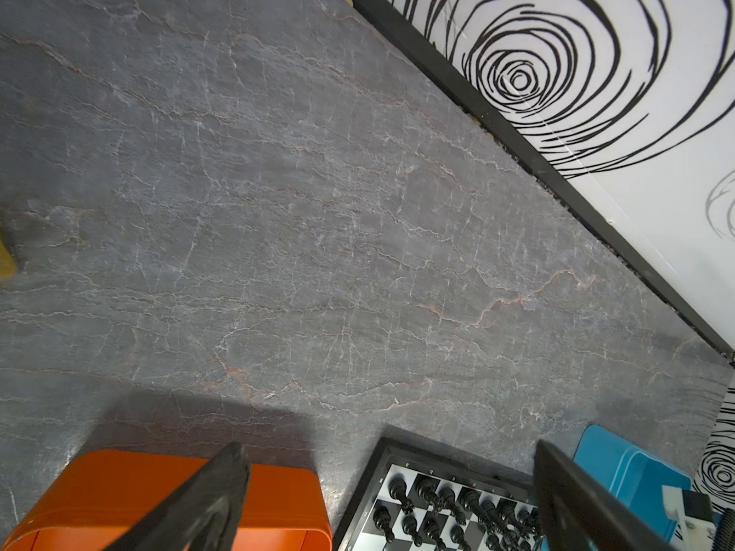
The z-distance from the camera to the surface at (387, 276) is 28.5 cm.
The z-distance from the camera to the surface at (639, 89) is 24.5 cm.
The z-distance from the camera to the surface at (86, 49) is 20.4 cm.
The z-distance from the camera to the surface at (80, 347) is 21.9 cm.
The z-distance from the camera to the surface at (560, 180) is 36.6 cm.
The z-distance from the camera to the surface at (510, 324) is 34.1 cm.
